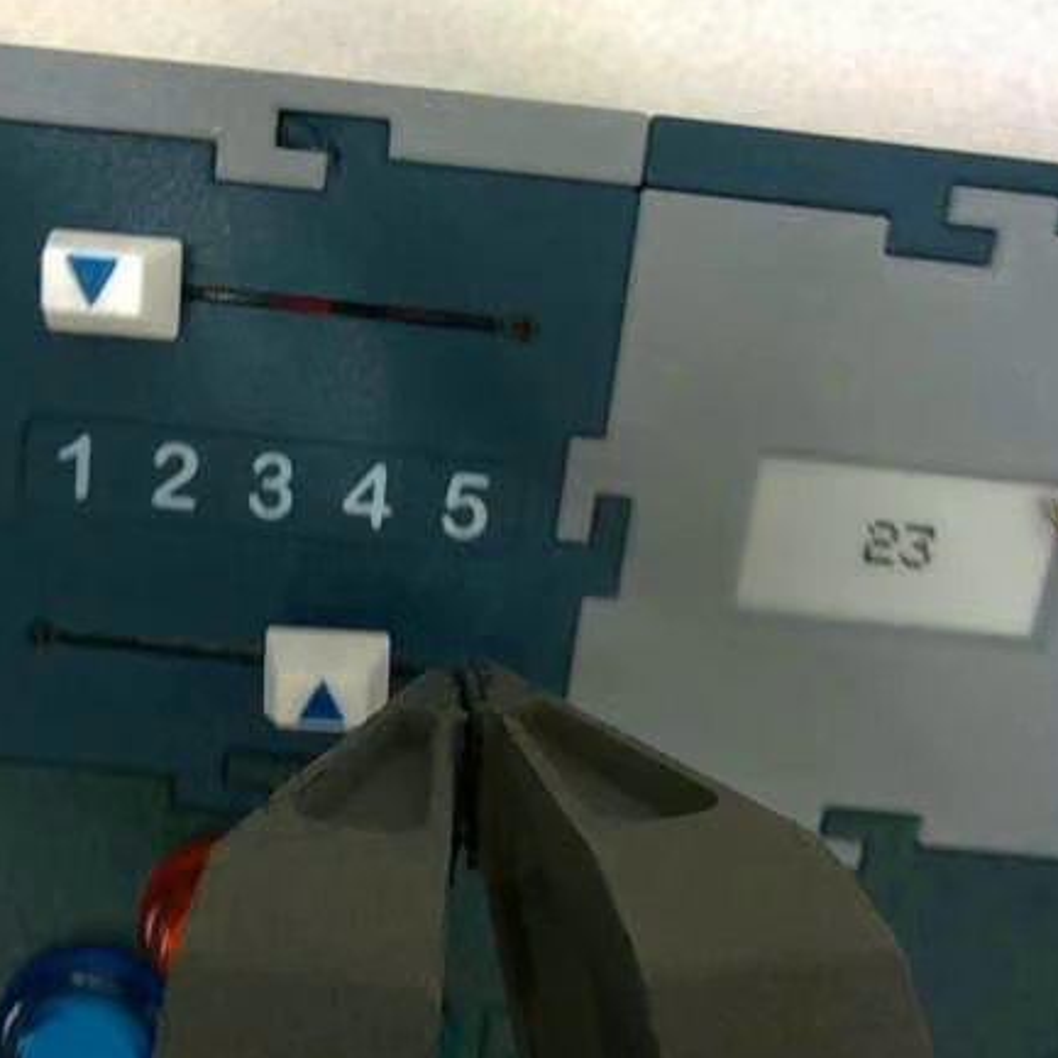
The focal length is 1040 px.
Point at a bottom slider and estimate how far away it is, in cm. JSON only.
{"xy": [328, 680], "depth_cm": 16.0}
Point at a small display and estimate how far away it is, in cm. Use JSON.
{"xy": [900, 546], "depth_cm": 16.4}
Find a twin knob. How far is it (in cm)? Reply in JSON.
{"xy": [111, 287], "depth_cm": 14.0}
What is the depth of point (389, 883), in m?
0.08
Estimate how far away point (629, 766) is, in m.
0.10
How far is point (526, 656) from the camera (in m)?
0.17
